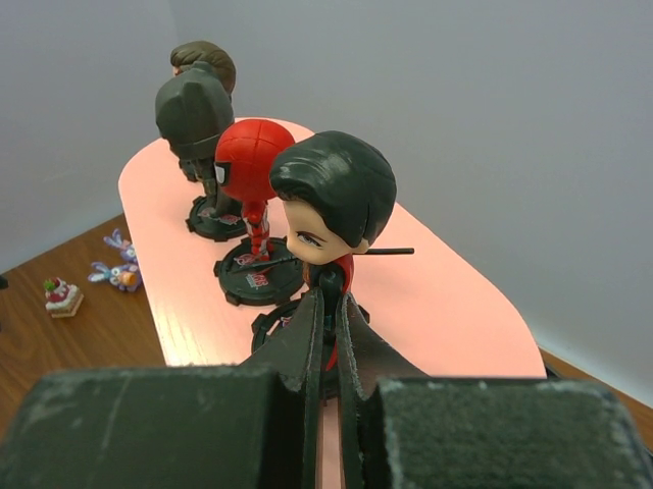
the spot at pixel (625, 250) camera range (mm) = 487
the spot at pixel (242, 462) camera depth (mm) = 32
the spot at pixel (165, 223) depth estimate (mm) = 284
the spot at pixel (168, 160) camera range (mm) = 352
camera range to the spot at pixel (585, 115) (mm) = 443
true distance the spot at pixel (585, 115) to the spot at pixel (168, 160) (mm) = 441
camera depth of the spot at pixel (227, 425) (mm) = 31
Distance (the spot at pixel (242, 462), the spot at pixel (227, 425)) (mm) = 4
